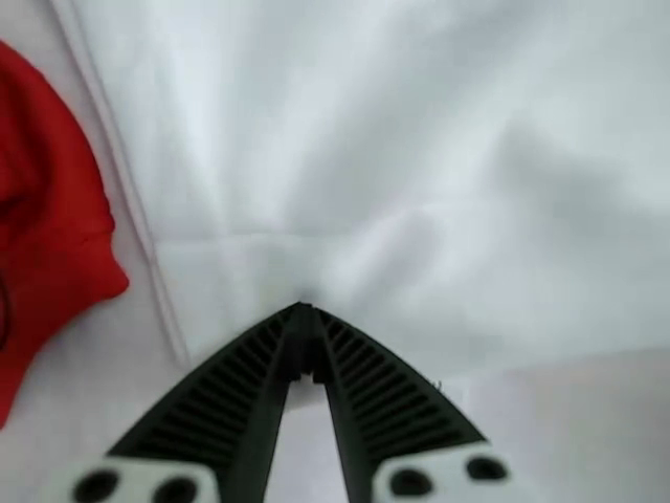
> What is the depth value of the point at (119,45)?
0.111 m
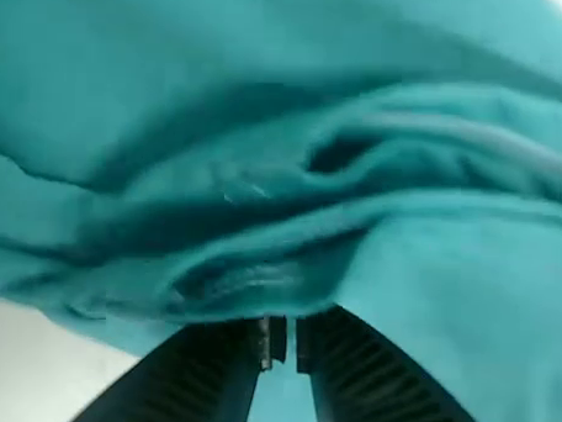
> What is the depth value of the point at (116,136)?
0.126 m
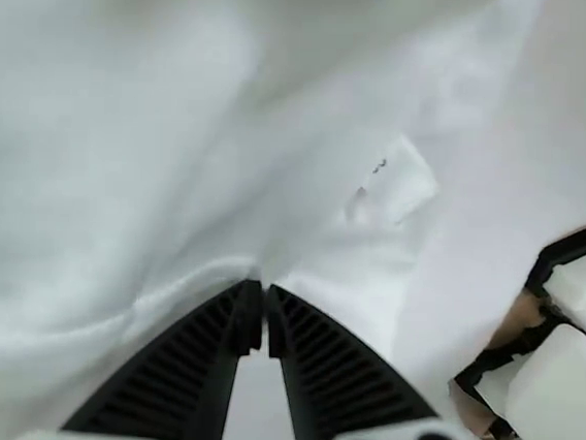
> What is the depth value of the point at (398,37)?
0.111 m
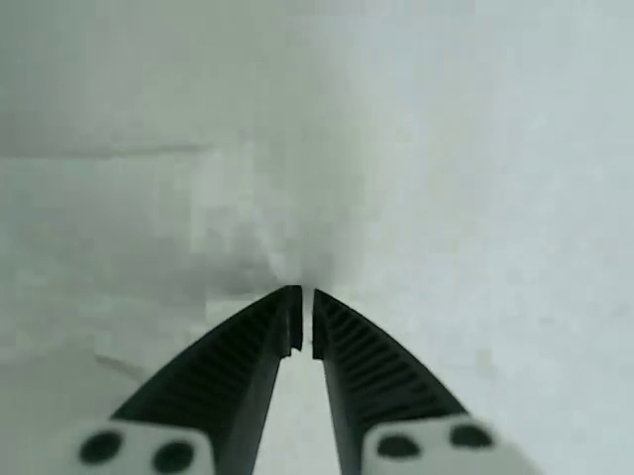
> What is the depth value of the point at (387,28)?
0.101 m
